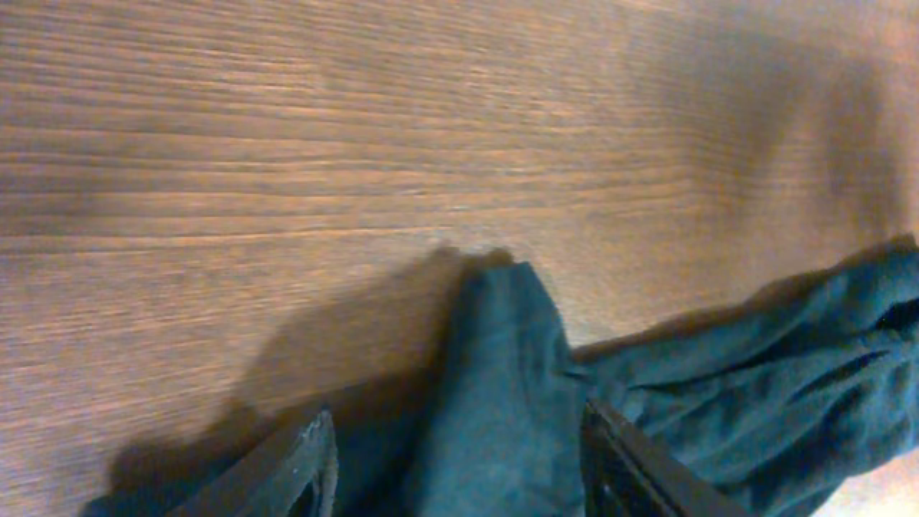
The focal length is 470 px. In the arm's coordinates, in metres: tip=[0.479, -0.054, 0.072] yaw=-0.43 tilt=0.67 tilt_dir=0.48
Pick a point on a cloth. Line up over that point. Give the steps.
Cloth: pixel (773, 399)
Where the gripper would land: (357, 362)
Offset right in the picture ≈ 0.245 m
Offset up in the picture ≈ -0.037 m
Picture right, in the arm's axes = (cos(yaw), sin(yaw)) = (cos(-0.43), sin(-0.43)) = (0.909, -0.417)
Picture up, in the arm's axes = (-sin(yaw), cos(yaw)) = (0.417, 0.909)
Move = offset right × picture right + offset up × picture up = 0.245 × (0.909, -0.417) + (-0.037) × (0.417, 0.909) = (0.207, -0.136) m
Target = tip + move = (0.479, -0.054) + (0.207, -0.136) = (0.686, -0.190) m
Length of the move = √(0.207² + (-0.136)²) = 0.248 m
Lined up before the move (within 0.02 m)? 0.248 ≥ 0.02, so no
